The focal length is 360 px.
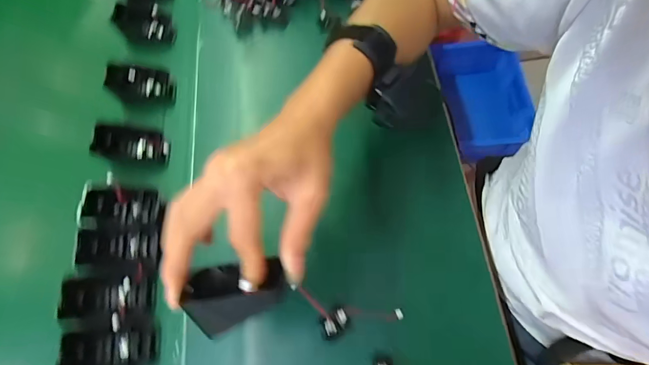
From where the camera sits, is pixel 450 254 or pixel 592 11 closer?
pixel 592 11

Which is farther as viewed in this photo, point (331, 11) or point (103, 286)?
point (331, 11)

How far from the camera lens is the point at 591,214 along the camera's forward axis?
0.290 meters

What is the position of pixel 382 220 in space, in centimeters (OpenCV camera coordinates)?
(6.7, 4.4, 41.2)

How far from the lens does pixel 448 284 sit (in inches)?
15.61

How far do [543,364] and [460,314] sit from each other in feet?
0.365

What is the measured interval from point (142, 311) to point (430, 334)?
0.966ft

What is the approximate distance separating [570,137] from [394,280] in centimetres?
22.7

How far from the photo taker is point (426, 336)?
0.378 m

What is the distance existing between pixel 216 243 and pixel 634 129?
0.294m

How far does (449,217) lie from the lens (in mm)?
405

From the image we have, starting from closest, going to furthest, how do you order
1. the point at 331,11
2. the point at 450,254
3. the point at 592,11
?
the point at 592,11, the point at 450,254, the point at 331,11

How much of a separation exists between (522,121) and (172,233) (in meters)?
1.238

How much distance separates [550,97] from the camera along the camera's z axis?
27.5 cm

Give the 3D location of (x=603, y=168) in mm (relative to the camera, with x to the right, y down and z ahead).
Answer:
(210, -11, 261)

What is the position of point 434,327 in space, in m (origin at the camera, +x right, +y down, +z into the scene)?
(0.118, 0.155, 0.382)

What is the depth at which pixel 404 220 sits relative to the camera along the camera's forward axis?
412 millimetres

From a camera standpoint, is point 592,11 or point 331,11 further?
point 331,11

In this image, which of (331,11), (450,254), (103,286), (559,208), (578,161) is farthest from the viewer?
(331,11)

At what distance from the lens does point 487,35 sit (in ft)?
1.041

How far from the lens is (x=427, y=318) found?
1.267ft

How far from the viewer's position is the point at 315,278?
1.312 ft

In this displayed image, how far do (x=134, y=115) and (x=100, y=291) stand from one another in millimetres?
196
